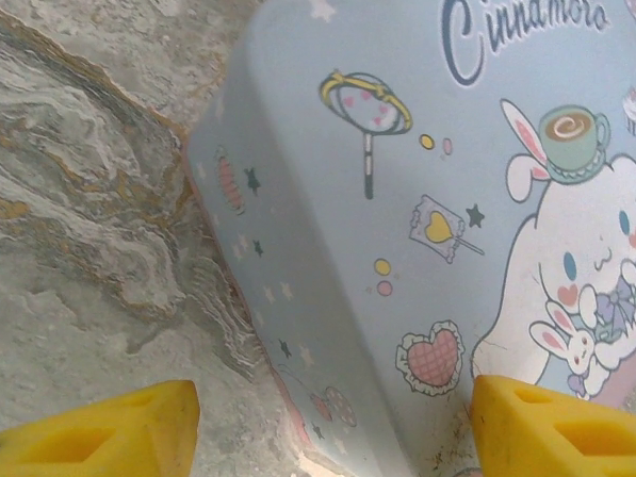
[INFO] point (51, 19) z distance from camera: 12.7 centimeters.
[INFO] nearer item, point (229, 349) vs point (503, 186): Point (503, 186).
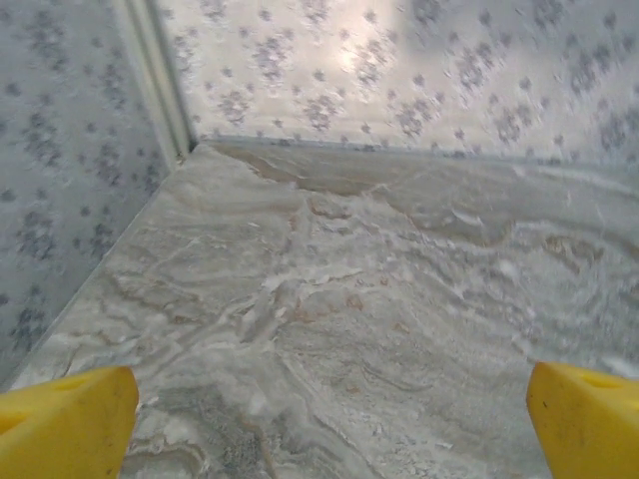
[INFO] point (251, 366) z distance from camera: 28.7 centimeters.
[INFO] nearer item, point (311, 461) vs point (344, 30): Point (311, 461).
